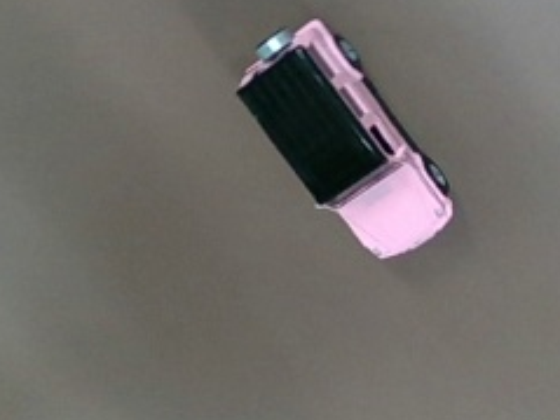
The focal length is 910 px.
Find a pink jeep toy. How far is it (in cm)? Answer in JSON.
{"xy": [305, 90], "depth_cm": 43.0}
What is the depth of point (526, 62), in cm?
45.7
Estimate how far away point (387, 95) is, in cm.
47.6
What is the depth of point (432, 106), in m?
0.47
